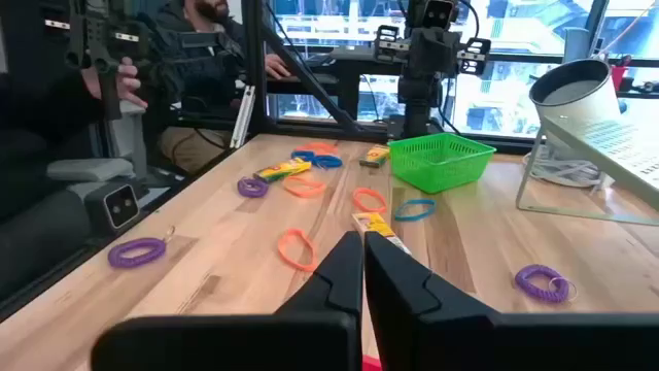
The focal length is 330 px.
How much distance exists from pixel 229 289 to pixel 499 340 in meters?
0.32

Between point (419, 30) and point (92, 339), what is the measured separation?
540 mm

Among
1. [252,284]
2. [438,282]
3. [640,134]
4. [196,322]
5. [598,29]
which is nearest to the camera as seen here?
[196,322]

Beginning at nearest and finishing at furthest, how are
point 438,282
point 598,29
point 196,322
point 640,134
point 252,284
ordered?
point 196,322, point 438,282, point 252,284, point 640,134, point 598,29

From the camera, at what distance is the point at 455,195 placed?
52.1 cm

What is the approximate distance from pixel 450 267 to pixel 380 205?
0.484 feet

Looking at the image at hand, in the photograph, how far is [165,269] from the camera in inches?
13.49

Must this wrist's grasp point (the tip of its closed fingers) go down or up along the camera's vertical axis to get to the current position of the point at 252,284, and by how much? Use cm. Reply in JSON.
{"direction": "down", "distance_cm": 7.9}

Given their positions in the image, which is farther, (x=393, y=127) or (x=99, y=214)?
(x=393, y=127)

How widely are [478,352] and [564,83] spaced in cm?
67.9

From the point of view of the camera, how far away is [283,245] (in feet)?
1.27

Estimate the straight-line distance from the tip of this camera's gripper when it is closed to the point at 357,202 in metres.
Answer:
0.38

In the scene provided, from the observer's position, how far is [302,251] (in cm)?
37.7

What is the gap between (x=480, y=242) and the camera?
15.96 inches

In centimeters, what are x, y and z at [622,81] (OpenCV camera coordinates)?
(173.7, -62.7, 200.3)

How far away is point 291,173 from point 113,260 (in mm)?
285

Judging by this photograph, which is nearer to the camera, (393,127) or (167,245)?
(167,245)

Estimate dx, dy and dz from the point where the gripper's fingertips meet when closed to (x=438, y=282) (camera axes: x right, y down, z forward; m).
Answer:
(0.011, 0.002, -0.040)

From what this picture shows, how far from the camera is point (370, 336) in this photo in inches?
10.89

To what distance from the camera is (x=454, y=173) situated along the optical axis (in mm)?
526

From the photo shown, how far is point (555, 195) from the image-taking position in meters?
0.53

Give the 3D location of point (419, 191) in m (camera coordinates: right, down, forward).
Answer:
(0.133, 0.009, 0.531)

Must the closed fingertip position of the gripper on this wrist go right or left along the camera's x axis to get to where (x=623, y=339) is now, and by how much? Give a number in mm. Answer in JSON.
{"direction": "right", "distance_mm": 20}

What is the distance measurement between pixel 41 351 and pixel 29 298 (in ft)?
0.24

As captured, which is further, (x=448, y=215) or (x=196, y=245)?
(x=448, y=215)

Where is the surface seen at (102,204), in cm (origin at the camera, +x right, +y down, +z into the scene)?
(-25.9, 2.1, 36.6)

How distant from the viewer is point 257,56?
0.70 metres
